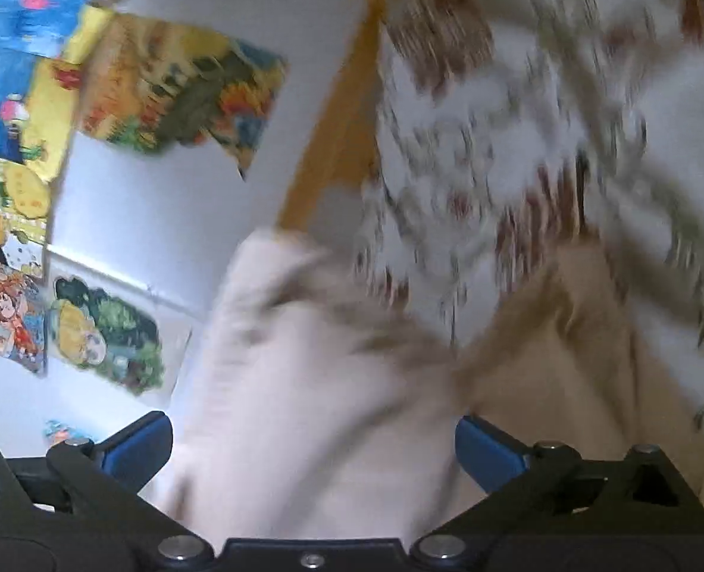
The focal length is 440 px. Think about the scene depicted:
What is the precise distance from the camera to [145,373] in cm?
98.5

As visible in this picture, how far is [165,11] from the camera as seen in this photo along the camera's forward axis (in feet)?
2.200

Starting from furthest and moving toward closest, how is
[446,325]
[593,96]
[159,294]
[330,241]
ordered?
[159,294], [330,241], [446,325], [593,96]

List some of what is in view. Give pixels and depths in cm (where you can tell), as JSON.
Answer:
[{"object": "floral cover", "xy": [575, 109], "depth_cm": 24.5}, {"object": "beige garment", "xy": [320, 390]}]

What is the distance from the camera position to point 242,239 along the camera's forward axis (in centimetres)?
86.3

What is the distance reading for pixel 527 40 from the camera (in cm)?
33.5

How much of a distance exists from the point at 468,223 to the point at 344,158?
0.341 m

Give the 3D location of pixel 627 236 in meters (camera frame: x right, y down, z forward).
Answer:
(0.146, -0.028, 0.201)

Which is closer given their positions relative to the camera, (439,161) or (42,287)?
(439,161)

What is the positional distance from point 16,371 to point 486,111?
1.301 metres

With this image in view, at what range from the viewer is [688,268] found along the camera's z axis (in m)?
0.164

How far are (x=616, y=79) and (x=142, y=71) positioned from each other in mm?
806

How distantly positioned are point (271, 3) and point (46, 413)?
1.225 m

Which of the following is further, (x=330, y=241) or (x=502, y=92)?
(x=330, y=241)

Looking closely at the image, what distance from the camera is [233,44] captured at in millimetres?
710

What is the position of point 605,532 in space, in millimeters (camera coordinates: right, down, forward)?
(41, 37, 53)

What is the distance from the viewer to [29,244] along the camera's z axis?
83.1cm

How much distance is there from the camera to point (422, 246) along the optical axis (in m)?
0.522
